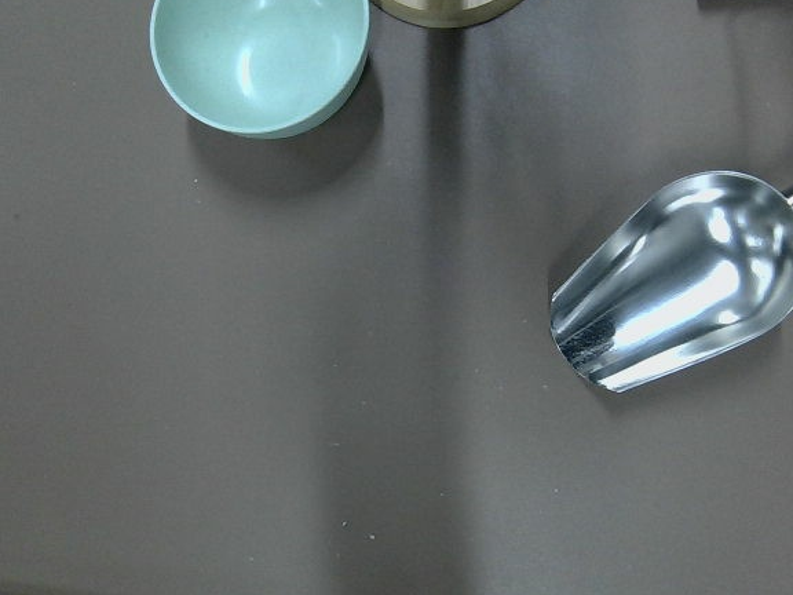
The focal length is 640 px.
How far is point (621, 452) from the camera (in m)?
0.390
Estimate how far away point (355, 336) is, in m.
0.412
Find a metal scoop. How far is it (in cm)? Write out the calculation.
Pixel: (683, 283)
Endpoints: (692, 175), (759, 336)
Size in the image = √((759 - 692)² + (336 - 175)²) = 174 px
Real size ≈ 9.9 cm
Depth = focal length × real size / size in the image = 640 × 9.9 / 174 = 36.4 cm
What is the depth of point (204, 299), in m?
0.425
